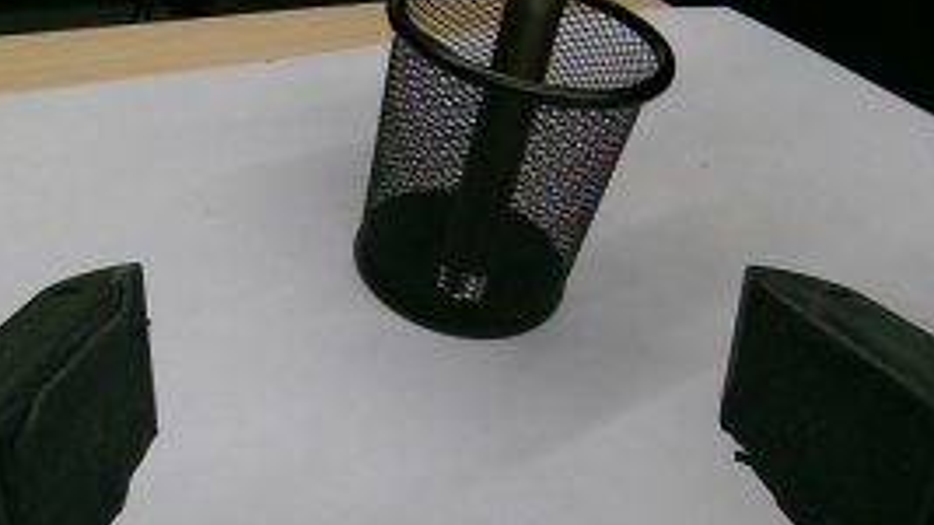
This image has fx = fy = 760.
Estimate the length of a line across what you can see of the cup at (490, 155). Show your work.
Physical size ≈ 7.5 cm
Edges: (379, 128), (606, 184)
Size in the image = √((606 - 379)² + (184 - 128)²) = 234 px
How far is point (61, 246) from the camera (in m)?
0.270
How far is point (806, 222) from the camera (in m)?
0.369
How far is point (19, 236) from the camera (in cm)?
27.0
